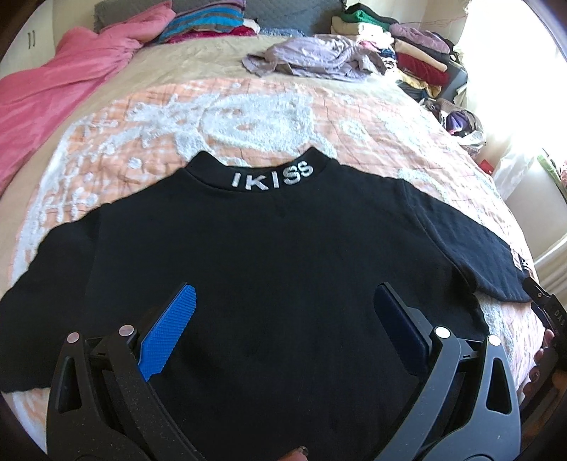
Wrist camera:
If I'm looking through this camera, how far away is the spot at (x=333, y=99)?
That's 41.5 centimeters.
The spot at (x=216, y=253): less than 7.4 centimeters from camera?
no
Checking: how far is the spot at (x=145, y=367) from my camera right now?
I'd say 5.4 centimeters.
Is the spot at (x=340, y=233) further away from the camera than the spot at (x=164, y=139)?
no
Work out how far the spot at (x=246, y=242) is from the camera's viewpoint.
Around 18.2 centimeters.
